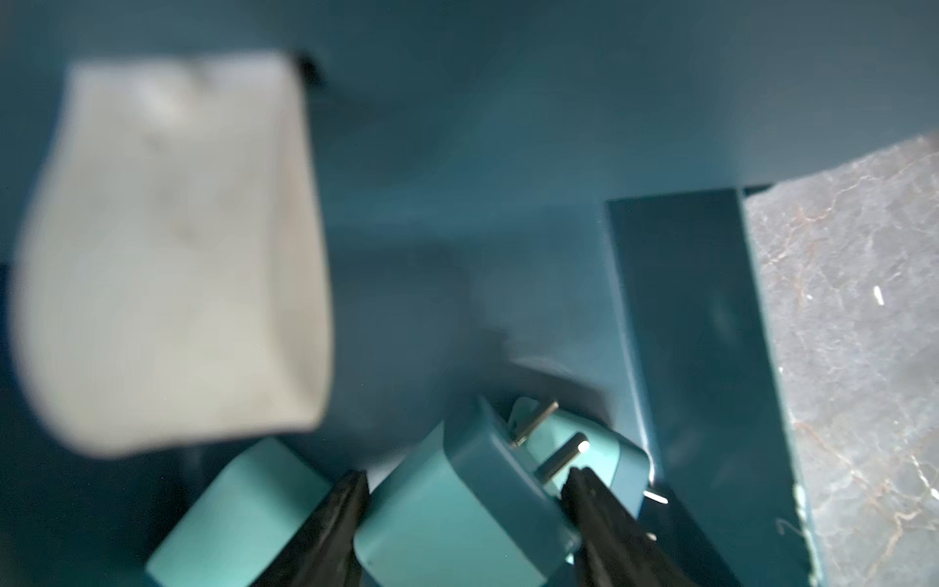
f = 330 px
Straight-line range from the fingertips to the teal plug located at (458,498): 2.2 cm.
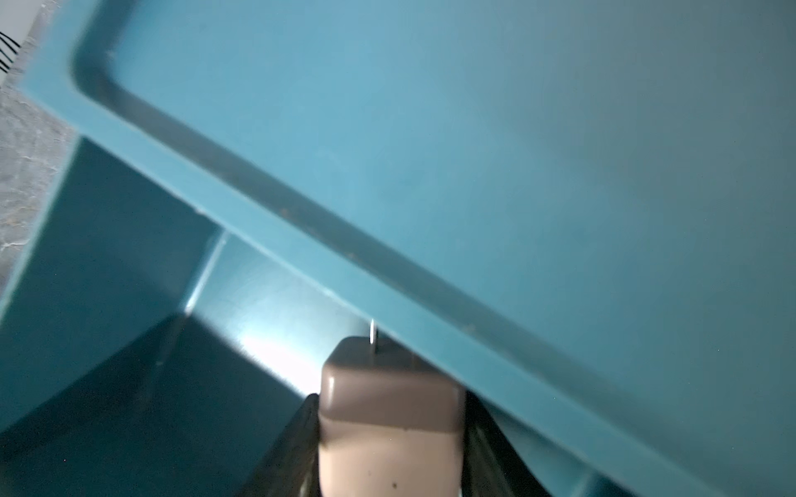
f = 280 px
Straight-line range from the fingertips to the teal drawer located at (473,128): 8.5 cm.
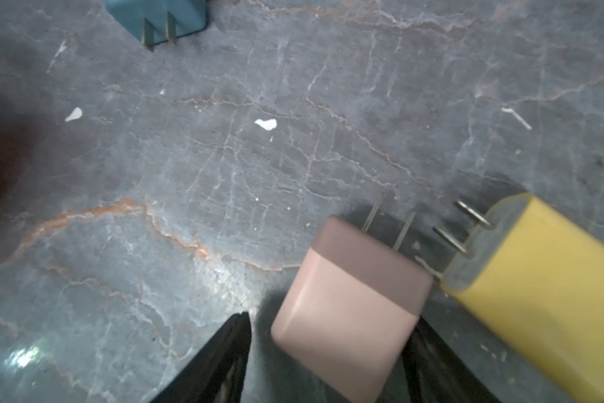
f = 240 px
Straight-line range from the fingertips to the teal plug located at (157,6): 16.1 cm.
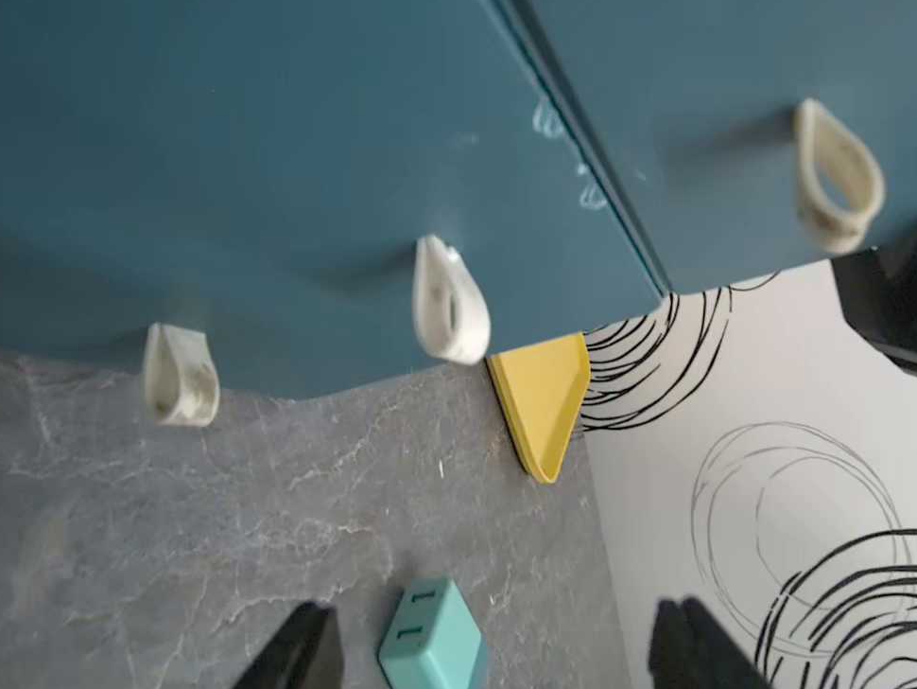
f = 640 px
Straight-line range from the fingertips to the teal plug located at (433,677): 19.2 cm.
